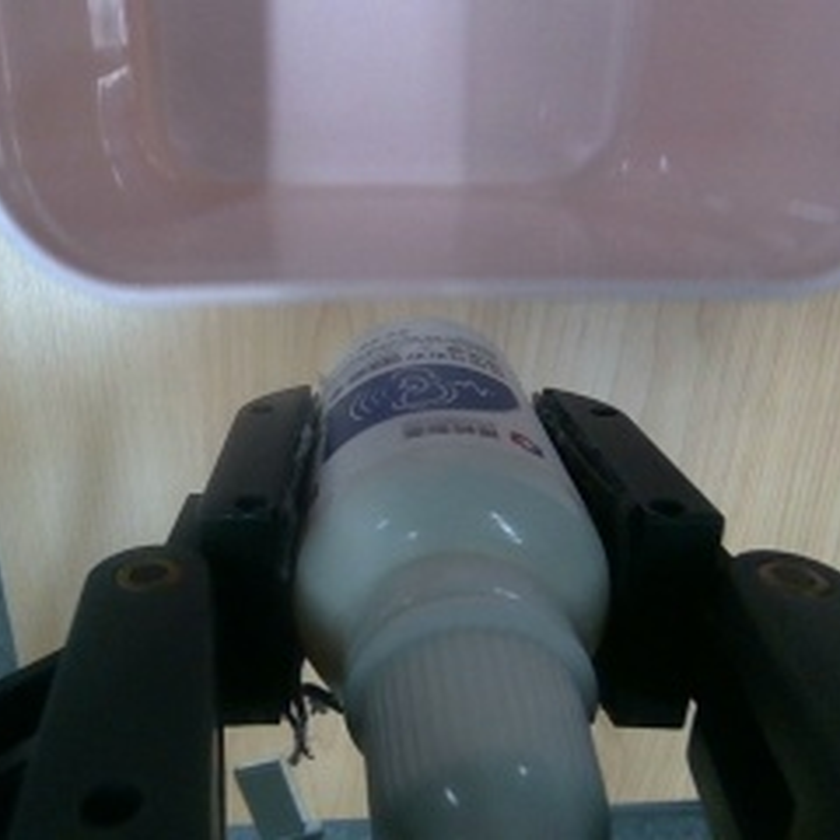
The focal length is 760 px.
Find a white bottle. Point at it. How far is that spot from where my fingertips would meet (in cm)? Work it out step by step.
Where the fingertips would meet: at (408, 463), depth ~ 11.2 cm
White bottle: at (449, 589), depth ~ 6.5 cm
Ahead = object depth - fingertip depth = 6.5 - 11.2 = -4.7 cm
Right of the fingertips ~ 0.0 cm
Down from the fingertips ~ 0.8 cm
Total distance = sqrt(ahead**2 + right**2 + down**2) = sqrt((-4.7)**2 + 0.0**2 + 0.8**2) = 4.8 cm
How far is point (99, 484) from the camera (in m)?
0.274
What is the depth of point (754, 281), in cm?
13.4
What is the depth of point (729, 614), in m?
0.069
